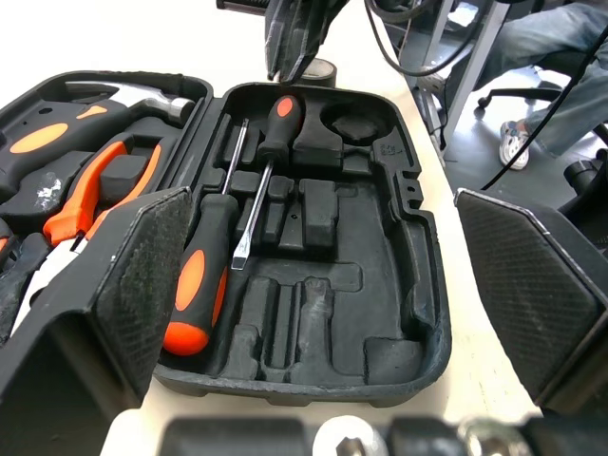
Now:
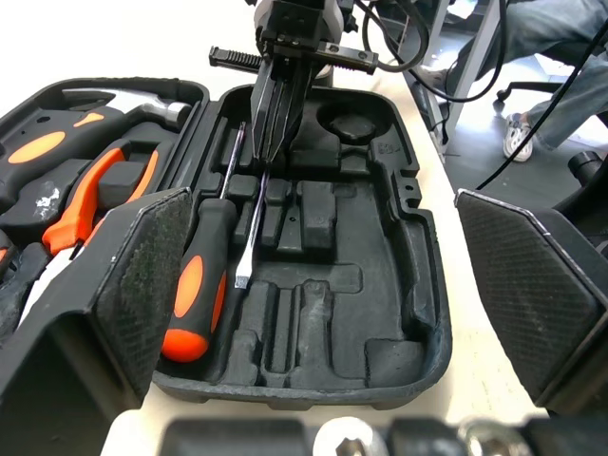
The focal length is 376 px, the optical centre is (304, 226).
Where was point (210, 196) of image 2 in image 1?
[212, 191]
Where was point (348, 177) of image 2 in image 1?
[350, 176]
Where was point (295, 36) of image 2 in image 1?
moved
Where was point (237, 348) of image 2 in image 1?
[238, 342]
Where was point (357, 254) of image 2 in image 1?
[358, 253]
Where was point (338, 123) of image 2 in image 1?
[341, 124]
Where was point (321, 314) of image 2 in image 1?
[322, 311]
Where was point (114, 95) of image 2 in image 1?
[117, 89]
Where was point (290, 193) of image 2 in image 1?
[292, 190]
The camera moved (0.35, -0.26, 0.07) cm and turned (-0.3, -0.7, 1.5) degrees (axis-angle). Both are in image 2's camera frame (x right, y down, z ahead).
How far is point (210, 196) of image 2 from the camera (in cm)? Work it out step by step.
Same point in image 1: (212, 191)
Lens distortion: small
With the camera's turn undone = (212, 191) rotated by (0.3, 0.7, -1.5) degrees = (216, 191)
Shift in x = 216 - 210 = 6 px, too small to triangulate
Depth by eye ~ 22.3 cm
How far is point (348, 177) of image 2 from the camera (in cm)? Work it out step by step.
Same point in image 1: (350, 176)
Lens distortion: small
With the camera's turn undone = (350, 176) rotated by (0.3, 0.7, -1.5) degrees = (353, 173)
Shift in x = 353 - 348 = 5 px, too small to triangulate
Depth by eye ~ 25.8 cm
